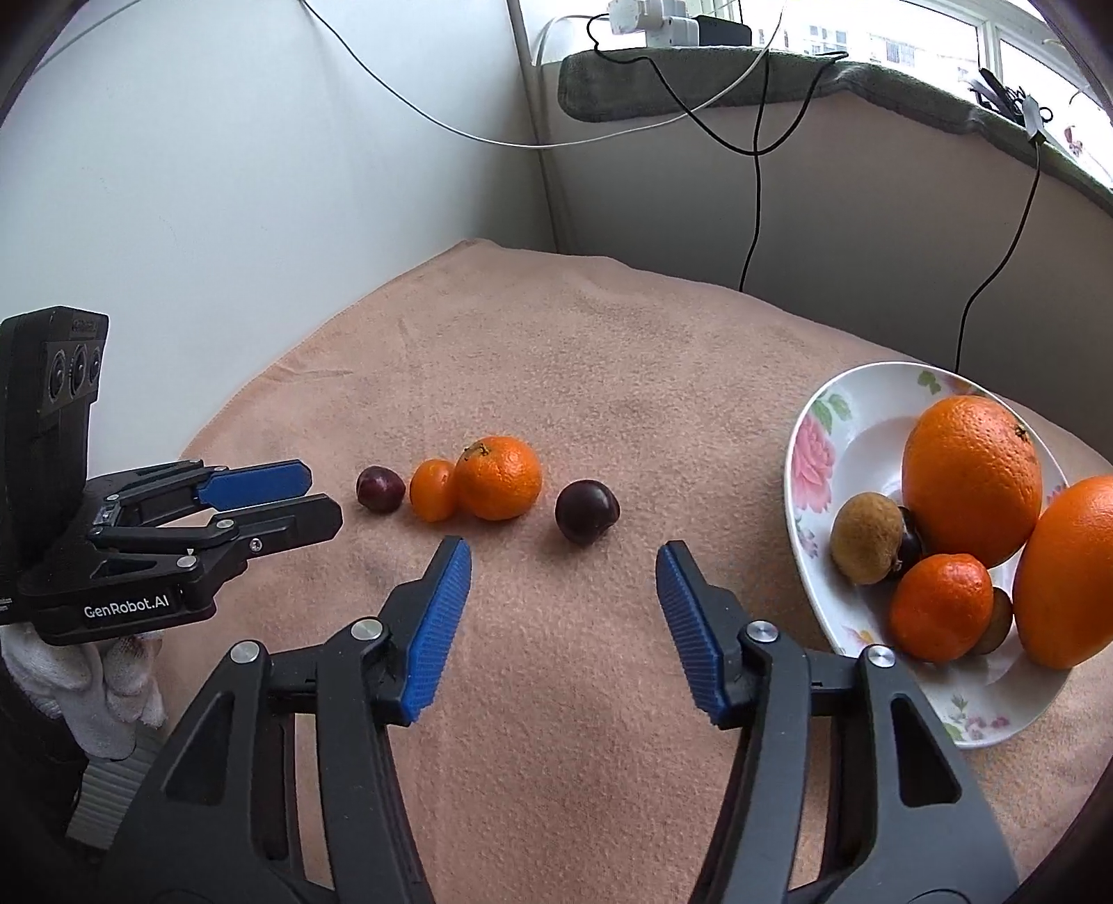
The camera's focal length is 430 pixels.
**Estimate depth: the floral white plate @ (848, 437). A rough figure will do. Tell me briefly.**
From the lens, the floral white plate @ (848, 437) is about 16 centimetres away.

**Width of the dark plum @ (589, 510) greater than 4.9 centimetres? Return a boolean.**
False

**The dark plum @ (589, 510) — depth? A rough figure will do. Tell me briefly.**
The camera is separated from the dark plum @ (589, 510) by 16 centimetres.

